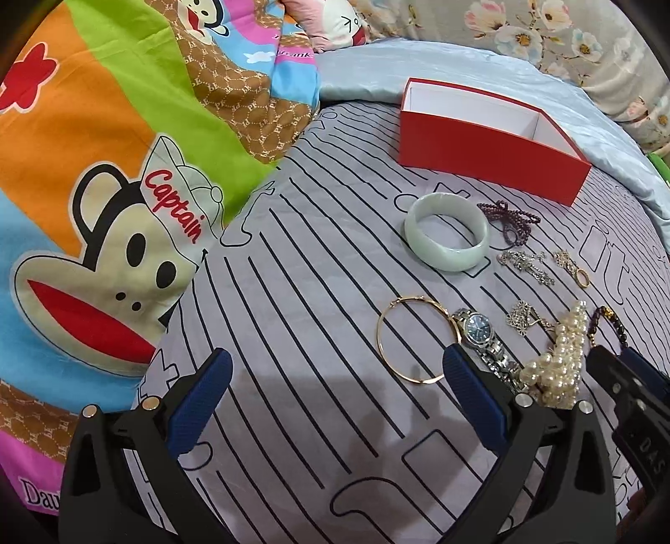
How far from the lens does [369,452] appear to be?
120 mm

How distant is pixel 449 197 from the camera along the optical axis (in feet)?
0.654

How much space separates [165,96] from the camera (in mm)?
176

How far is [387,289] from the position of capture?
17.7 cm

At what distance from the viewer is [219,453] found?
0.394 feet

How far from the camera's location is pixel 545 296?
0.156 meters

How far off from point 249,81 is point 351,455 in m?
0.474

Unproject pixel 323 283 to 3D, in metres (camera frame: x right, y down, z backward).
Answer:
(-0.008, 0.008, -0.183)

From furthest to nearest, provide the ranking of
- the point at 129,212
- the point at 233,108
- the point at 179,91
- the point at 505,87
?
the point at 505,87 → the point at 233,108 → the point at 179,91 → the point at 129,212

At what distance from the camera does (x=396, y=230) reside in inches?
8.07

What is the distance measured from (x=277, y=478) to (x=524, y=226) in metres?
0.271

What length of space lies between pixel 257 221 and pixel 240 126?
0.740ft

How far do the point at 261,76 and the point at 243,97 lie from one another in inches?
2.32

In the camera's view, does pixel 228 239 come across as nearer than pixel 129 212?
No

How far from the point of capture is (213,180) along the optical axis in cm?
24.2

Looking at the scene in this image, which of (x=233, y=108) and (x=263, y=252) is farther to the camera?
(x=233, y=108)

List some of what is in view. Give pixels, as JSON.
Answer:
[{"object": "gold bangle", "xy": [412, 339]}]

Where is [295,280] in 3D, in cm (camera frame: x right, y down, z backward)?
(-2.9, 0.7, -18.6)
